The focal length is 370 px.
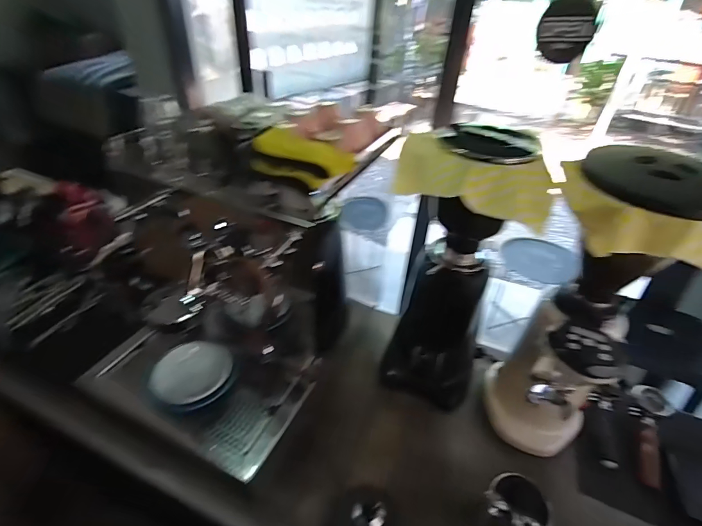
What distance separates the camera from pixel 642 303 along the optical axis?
1462 mm

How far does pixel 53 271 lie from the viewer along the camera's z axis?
1253 millimetres

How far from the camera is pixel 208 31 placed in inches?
87.38

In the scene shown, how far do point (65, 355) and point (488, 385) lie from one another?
117.0cm

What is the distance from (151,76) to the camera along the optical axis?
6.379 feet

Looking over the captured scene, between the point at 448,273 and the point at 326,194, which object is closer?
the point at 326,194

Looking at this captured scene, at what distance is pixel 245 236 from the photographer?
68.2 cm

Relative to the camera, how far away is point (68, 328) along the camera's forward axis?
106.5 centimetres

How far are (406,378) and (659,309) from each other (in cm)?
120.1

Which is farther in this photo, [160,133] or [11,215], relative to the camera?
[11,215]

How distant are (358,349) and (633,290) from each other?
117.2cm

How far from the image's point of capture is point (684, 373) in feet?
4.64

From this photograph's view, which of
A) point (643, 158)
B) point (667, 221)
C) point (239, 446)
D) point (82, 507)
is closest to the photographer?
point (667, 221)

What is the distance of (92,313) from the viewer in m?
1.10

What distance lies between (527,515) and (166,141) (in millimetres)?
878

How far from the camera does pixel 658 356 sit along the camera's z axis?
1.45m

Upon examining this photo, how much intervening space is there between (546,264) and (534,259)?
3.04 inches

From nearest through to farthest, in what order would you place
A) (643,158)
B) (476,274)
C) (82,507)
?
(643,158), (476,274), (82,507)

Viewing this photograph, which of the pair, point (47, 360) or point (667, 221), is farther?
point (47, 360)

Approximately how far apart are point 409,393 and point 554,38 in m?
1.31

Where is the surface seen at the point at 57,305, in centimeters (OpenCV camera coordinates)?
(-86.1, 12.3, 109.4)

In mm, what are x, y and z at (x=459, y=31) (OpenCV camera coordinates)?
(398, -854, 1374)

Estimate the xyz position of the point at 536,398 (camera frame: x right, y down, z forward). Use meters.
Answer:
(0.347, 0.253, 0.699)
